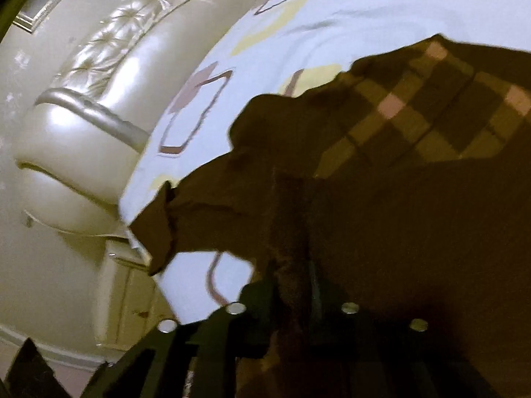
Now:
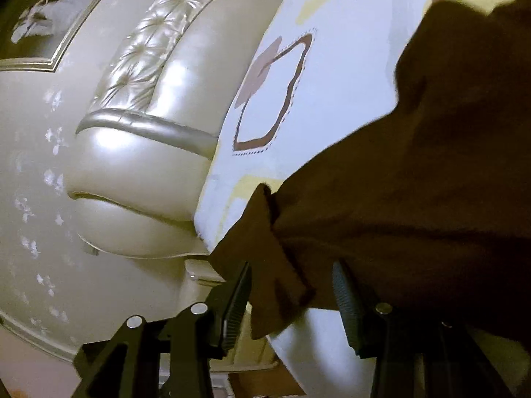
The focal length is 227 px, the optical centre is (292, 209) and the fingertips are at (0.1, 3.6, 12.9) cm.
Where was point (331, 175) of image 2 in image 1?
[198, 182]
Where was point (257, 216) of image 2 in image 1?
[159, 200]
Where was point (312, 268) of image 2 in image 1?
[181, 229]
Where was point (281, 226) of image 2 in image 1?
[170, 206]
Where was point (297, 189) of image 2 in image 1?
[182, 185]
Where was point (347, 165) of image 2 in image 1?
[206, 178]
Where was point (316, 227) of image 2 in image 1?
[185, 208]
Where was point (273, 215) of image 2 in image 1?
[167, 199]
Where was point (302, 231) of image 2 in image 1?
[178, 208]
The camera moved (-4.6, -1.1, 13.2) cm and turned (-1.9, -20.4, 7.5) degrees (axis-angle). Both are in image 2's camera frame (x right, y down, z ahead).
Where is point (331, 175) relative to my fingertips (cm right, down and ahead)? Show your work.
In image 1: (198, 182)
Lens distortion: too large to triangulate
Depth by eye ≈ 13.6 cm
Right of the camera = (x − centre x) × depth ÷ focal length = (331 − 292) × 13.6 ÷ 227 = 2.3 cm
Down from the camera = (y − centre y) × depth ÷ focal length = (175 − 209) × 13.6 ÷ 227 = -2.0 cm
Offset = (right, down, depth) − fingertips = (2.3, -2.0, 13.6) − (0.1, 3.6, 12.9) = (2.2, -5.6, 0.7) cm
Between the fingers? no
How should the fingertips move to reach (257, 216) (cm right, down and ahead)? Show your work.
In image 1: (159, 200)
Lens distortion: too large to triangulate
Depth by eye ≈ 18.3 cm
Right of the camera = (x − centre x) × depth ÷ focal length = (257 − 292) × 18.3 ÷ 227 = -2.8 cm
Down from the camera = (y − centre y) × depth ÷ focal length = (216 − 209) × 18.3 ÷ 227 = 0.6 cm
Offset = (right, down, depth) − fingertips = (-2.8, 0.6, 18.3) − (0.1, 3.6, 12.9) = (-2.9, -3.0, 5.4) cm
Between the fingers? no
